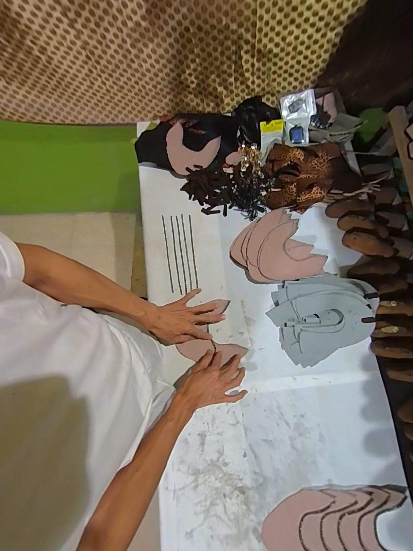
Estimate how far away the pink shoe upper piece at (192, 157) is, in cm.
72.0
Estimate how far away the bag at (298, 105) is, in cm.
70.8
